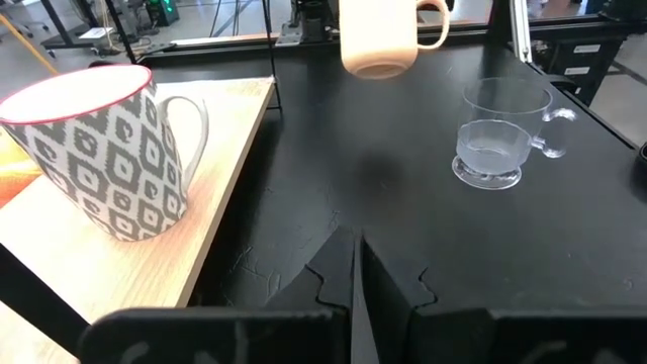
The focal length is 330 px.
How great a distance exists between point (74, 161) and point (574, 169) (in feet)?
1.310

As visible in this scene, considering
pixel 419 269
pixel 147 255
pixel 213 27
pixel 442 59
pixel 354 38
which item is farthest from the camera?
pixel 213 27

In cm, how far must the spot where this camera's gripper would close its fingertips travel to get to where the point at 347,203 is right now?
18.8

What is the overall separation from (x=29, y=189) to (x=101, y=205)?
144mm

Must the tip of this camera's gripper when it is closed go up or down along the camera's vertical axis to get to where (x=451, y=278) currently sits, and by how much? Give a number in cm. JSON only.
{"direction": "down", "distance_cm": 4.7}

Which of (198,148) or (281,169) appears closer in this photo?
(198,148)

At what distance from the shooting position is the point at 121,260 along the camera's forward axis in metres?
0.223

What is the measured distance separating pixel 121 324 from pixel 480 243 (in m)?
0.263

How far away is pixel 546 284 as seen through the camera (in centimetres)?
22.5

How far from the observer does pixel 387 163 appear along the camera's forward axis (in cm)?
33.8

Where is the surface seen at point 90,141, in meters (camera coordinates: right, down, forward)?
(-0.129, -0.024, 0.178)

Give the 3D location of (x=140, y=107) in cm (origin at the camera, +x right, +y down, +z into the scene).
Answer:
(-11.1, -4.6, 19.3)

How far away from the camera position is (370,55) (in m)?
0.307

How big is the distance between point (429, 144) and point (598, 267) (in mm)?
182

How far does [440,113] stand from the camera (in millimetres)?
403

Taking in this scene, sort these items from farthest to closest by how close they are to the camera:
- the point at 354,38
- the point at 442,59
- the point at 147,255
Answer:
the point at 442,59 → the point at 354,38 → the point at 147,255

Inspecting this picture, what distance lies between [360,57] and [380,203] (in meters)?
0.140

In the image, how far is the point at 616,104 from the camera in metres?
1.610

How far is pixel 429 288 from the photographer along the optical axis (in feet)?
0.210

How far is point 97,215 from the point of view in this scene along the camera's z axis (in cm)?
21.2

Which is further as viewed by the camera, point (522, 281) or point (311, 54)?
point (311, 54)

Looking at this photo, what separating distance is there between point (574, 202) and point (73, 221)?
413 mm

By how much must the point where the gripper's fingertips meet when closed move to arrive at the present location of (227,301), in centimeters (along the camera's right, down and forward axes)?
(-8.0, 6.3, 12.3)

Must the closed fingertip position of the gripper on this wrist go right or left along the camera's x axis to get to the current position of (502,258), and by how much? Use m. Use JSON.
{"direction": "right", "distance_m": 0.122}

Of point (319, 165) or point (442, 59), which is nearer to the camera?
point (319, 165)

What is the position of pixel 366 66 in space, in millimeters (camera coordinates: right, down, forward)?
(39, -116, 318)

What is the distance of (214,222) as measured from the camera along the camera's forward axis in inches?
9.91
